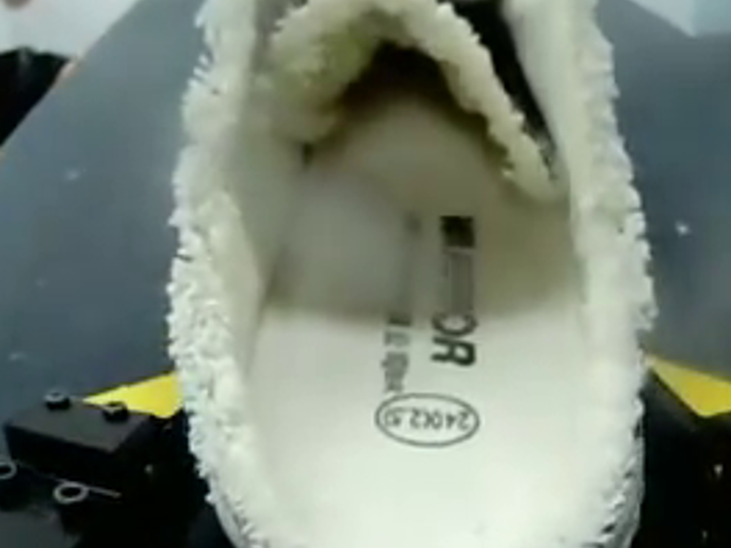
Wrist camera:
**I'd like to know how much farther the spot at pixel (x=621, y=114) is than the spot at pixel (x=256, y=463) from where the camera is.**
Approx. 15.3cm.

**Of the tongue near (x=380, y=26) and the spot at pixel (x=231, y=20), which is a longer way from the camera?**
The tongue near (x=380, y=26).

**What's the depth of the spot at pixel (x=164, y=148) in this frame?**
Approx. 23.2cm.

